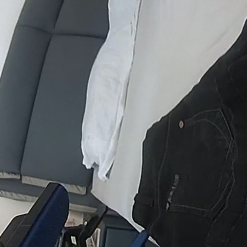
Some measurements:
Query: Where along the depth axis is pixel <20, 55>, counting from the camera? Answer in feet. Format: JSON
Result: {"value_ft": 5.9}
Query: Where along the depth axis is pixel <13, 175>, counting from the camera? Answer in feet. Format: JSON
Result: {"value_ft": 5.6}
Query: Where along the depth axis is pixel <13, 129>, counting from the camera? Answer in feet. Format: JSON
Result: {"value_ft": 5.7}
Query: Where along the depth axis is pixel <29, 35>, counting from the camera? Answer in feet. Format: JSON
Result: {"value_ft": 6.0}
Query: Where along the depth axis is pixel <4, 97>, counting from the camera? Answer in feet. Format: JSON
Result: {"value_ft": 5.8}
